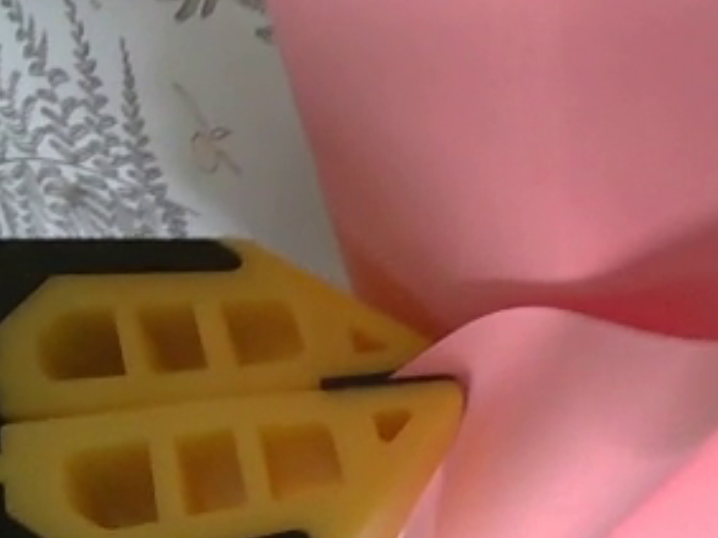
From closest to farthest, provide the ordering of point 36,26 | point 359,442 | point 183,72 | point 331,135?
point 359,442
point 331,135
point 183,72
point 36,26

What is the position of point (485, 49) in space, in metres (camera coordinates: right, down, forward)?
(0.016, -0.028, 0.126)

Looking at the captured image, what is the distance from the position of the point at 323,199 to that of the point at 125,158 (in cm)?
7.3

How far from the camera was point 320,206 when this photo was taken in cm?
17.0

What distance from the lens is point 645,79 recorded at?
10.7cm

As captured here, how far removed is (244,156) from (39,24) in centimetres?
7.9

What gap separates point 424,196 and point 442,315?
1.9cm

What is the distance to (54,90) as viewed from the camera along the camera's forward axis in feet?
0.791

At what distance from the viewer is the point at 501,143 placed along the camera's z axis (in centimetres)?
12.9

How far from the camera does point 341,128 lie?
0.512 feet

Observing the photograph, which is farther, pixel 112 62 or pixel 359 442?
pixel 112 62

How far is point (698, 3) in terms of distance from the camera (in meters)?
0.098

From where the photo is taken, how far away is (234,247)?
0.487 ft

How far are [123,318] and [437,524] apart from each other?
0.060 metres

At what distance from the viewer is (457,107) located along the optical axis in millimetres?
133

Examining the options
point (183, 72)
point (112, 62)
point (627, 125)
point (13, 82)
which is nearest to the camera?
point (627, 125)

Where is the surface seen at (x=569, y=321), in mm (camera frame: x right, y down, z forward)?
(27, 7, 124)

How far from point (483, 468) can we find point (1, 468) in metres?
0.064

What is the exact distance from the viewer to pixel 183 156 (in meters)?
0.203

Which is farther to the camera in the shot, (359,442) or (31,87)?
(31,87)

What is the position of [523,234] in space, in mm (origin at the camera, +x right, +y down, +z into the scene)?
(22, -5, 131)

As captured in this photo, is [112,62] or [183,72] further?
[112,62]
